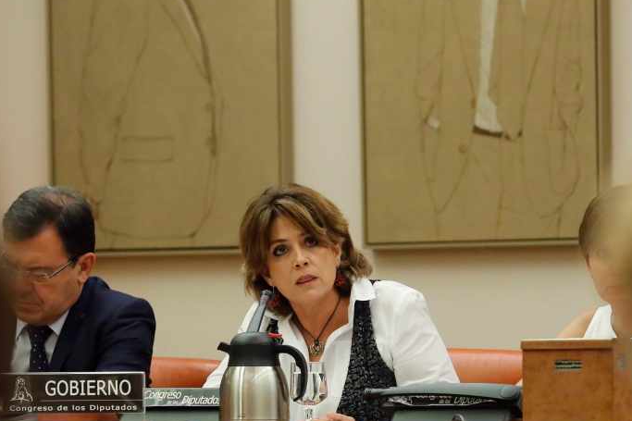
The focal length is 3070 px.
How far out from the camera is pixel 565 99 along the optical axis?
9975 mm

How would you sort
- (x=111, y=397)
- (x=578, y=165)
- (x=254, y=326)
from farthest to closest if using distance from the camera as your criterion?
(x=578, y=165) → (x=254, y=326) → (x=111, y=397)

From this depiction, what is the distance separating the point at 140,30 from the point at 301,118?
0.65 metres

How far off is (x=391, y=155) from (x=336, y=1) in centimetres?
58

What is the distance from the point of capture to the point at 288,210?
832 centimetres

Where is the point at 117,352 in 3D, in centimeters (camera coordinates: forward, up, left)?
(813, -38, 52)

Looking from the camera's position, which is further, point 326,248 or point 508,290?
point 508,290

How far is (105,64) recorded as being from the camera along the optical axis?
10607 millimetres

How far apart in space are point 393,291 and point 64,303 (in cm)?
90

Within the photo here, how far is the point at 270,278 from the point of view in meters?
8.54

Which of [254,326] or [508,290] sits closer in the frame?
[254,326]

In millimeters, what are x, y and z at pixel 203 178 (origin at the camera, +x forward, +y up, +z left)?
(10427, 110, 383)

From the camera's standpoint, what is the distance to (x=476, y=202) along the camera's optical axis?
10.1m

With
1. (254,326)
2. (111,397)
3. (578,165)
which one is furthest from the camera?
(578,165)

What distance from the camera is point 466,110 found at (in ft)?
33.0

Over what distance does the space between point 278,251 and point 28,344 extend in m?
0.73

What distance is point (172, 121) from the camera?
412 inches

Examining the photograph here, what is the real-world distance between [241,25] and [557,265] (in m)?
1.35

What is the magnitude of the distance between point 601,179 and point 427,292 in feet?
2.38

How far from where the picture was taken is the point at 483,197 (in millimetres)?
10050

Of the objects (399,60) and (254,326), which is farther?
(399,60)

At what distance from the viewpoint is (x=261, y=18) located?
10358 millimetres

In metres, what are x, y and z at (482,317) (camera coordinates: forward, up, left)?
(10.16, -0.35, -0.55)
